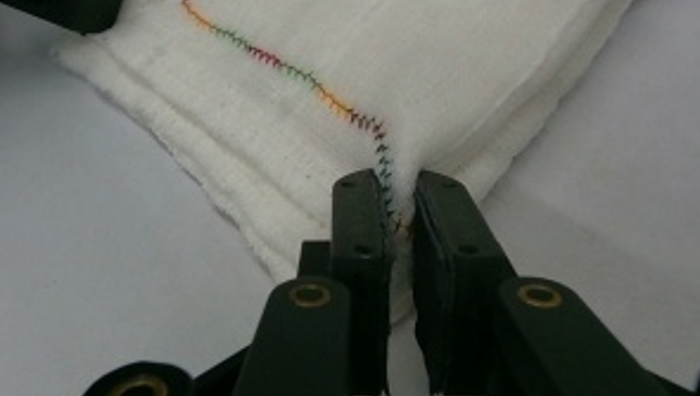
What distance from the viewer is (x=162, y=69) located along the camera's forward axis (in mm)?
151

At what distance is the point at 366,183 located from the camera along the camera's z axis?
0.299ft

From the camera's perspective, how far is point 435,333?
0.076 meters

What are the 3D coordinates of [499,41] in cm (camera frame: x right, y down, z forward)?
(2.9, -3.1, 9.9)

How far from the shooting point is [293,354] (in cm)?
5.7

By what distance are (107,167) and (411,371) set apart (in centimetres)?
10.3

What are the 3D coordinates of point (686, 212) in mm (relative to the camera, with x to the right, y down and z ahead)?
(73, 3, 111)

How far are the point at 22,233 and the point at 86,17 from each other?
0.223ft

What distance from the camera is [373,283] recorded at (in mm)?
72

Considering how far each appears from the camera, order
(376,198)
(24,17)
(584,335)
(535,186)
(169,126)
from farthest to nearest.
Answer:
(24,17) > (169,126) > (535,186) > (376,198) > (584,335)

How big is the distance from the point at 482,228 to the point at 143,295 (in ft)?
0.298

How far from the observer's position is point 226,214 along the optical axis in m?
0.134

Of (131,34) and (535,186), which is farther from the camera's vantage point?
(131,34)

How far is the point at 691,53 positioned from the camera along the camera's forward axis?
0.416 feet

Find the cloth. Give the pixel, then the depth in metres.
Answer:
(442, 3), 0.108 metres

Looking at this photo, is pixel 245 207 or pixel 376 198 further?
pixel 245 207

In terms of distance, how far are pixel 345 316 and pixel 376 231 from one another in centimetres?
1.8

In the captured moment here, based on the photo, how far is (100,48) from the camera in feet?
0.546
